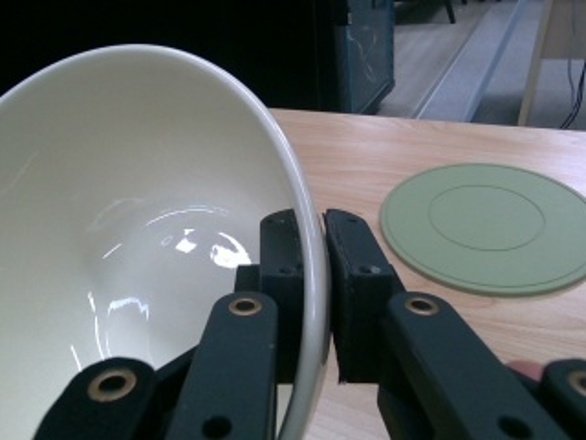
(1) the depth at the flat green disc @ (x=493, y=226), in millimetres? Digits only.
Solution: 312
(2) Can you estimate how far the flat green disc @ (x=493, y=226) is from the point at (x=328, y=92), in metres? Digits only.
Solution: 1.203
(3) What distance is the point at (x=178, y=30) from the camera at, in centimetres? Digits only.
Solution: 112.3
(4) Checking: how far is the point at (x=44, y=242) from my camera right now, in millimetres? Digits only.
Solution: 164
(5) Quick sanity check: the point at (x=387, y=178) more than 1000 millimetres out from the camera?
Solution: no
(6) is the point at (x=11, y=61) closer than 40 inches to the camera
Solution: yes
